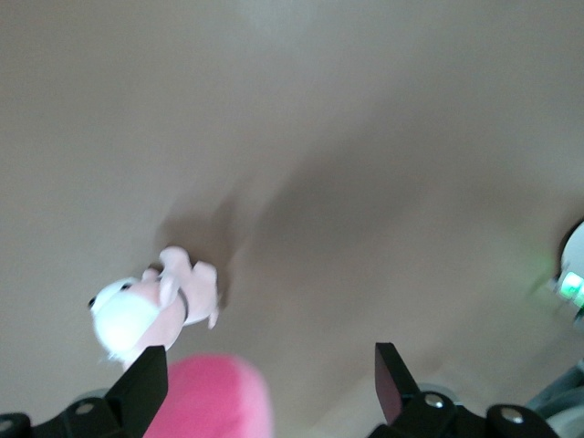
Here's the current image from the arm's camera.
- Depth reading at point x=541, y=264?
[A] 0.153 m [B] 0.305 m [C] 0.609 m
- C
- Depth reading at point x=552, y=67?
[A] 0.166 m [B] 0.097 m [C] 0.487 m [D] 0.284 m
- C
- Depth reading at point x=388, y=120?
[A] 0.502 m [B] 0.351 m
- A
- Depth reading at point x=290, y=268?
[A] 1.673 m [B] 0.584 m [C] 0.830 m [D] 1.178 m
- B
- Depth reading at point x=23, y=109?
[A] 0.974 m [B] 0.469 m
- B
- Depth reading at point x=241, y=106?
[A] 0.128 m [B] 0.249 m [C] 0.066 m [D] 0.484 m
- D
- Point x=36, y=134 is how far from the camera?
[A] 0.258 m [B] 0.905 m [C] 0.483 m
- C
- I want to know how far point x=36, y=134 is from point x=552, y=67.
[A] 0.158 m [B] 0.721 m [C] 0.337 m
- B
